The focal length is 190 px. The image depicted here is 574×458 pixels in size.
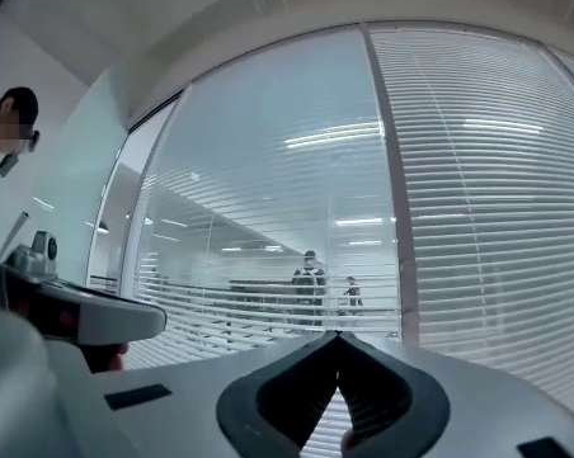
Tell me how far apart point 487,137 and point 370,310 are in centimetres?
51.3

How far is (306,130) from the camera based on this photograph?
0.530 meters

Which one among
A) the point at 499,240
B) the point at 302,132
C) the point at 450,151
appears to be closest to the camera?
the point at 499,240

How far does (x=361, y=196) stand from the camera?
1.311 ft

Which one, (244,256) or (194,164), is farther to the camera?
(194,164)

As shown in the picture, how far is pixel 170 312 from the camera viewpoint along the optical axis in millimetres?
550

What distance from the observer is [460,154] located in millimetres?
311

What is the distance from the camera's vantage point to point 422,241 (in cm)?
30.5

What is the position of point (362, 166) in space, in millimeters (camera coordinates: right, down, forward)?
(174, -151, 419)

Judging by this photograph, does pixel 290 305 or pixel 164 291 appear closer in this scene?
pixel 290 305

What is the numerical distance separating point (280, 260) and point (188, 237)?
33.7 cm

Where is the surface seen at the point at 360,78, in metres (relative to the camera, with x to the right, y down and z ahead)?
(0.216, -0.516, 0.519)

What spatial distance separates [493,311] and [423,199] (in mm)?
267

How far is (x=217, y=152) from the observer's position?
66.9 cm

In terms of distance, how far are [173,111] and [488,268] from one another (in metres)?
1.539

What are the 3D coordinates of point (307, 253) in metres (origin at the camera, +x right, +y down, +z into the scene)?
(0.045, 0.053, 0.418)

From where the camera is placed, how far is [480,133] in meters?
0.295

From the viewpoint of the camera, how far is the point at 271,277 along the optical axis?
44.0 cm

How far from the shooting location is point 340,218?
1.333 feet

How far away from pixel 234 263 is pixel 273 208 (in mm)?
171

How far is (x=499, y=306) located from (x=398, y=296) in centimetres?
20.9

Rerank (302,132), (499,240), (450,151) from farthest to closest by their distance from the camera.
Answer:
(302,132), (450,151), (499,240)

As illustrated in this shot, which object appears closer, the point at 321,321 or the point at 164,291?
the point at 321,321
